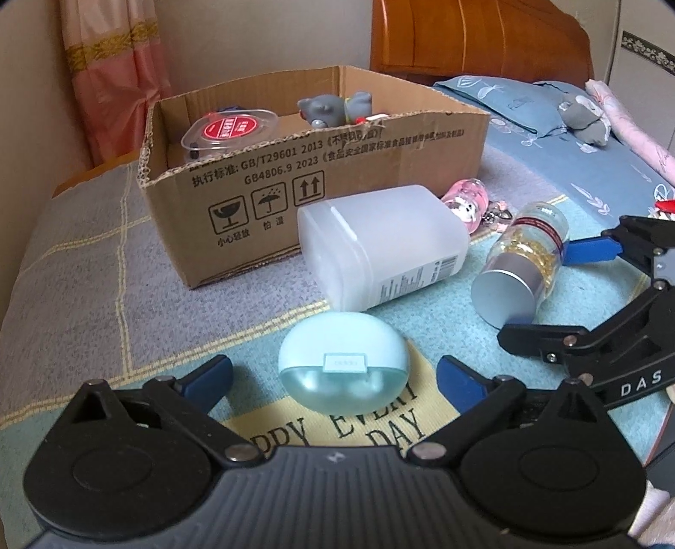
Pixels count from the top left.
The image puts the point at (330, 129) at a depth of 0.161 metres.
Relative to the camera, the grey toy located at (326, 109) sits at a depth of 0.274 metres.
The image puts the round red-labelled tub located at (230, 128) at a depth of 0.216 metres.
For the white plastic container located at (382, 248) versus the mint earbud case located at (343, 368), the deeper object is the white plastic container.
Seen from the camera, the point at (195, 441) lies at a depth of 0.062 metres.
Measured from the camera, the closer of the point at (524, 88) and the cardboard box located at (318, 188) is the cardboard box located at (318, 188).
